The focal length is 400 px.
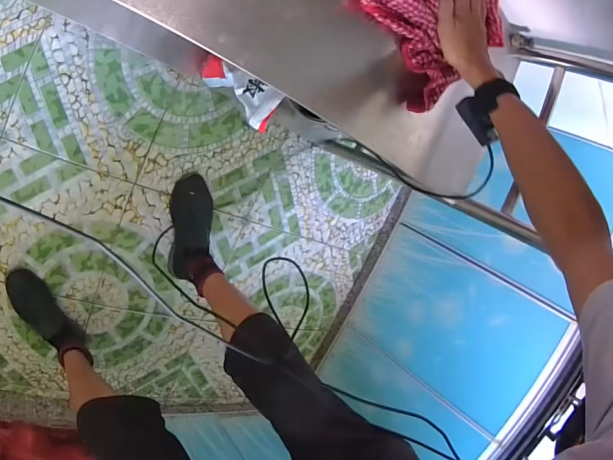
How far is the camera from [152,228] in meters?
0.830

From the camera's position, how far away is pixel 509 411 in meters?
0.871

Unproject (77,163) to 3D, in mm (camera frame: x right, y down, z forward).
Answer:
(-451, -124, 675)

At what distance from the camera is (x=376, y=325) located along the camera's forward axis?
1176mm

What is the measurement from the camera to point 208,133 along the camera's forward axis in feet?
2.697

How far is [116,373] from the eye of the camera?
3.025 feet

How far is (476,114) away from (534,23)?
31.9 cm

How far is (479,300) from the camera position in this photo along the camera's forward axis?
39.48 inches

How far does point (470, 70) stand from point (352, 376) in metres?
0.996

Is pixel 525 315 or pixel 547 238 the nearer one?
pixel 547 238

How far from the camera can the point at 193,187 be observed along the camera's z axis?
82.5 cm

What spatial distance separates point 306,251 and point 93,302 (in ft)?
1.998

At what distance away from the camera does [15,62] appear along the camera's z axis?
0.517 m

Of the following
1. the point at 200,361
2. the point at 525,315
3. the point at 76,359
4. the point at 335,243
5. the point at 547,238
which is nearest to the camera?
the point at 547,238

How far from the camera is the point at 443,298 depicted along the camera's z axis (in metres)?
1.058

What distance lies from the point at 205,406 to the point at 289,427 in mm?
766

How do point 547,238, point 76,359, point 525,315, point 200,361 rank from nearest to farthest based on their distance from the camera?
point 547,238, point 76,359, point 525,315, point 200,361

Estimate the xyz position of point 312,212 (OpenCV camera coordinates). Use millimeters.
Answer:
(16, -50, 1104)

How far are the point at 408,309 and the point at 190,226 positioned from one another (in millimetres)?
660

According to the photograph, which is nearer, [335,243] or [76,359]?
[76,359]

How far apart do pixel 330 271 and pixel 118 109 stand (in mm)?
813

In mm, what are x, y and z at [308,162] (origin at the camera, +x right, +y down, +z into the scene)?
(6, -176, 1028)
